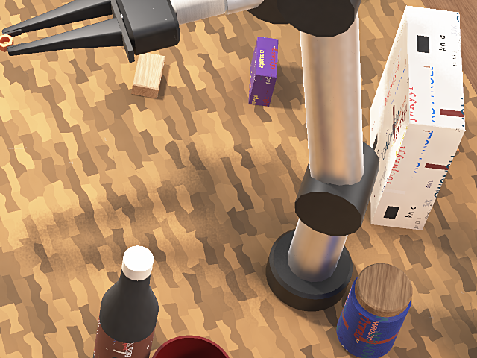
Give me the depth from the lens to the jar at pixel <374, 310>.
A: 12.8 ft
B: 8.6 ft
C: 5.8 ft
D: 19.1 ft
C

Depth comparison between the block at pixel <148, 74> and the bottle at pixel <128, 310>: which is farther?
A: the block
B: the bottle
A

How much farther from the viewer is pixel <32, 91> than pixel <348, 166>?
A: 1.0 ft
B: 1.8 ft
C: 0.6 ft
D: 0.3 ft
A

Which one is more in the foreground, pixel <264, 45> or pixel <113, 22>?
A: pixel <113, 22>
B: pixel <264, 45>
A

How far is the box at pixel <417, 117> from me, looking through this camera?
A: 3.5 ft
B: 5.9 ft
B

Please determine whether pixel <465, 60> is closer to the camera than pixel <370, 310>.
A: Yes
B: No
B

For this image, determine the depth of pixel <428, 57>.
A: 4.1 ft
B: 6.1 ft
B

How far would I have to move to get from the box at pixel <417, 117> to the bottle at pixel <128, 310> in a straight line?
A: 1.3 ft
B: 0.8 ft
A

